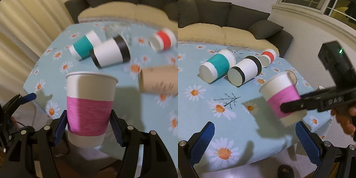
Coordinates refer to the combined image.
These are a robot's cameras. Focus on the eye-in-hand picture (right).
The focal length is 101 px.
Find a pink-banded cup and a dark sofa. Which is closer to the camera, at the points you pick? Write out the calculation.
Pink-banded cup: at (281, 98), depth: about 17.4 cm
Dark sofa: at (216, 17), depth: about 86.7 cm
Comparison: 17.4 < 86.7
Closer: pink-banded cup
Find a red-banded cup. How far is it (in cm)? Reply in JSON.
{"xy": [268, 57], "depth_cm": 41.2}
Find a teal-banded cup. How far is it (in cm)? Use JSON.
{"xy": [217, 67], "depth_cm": 23.5}
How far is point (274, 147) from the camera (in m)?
0.196
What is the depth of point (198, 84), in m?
0.233
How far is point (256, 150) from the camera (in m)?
0.176
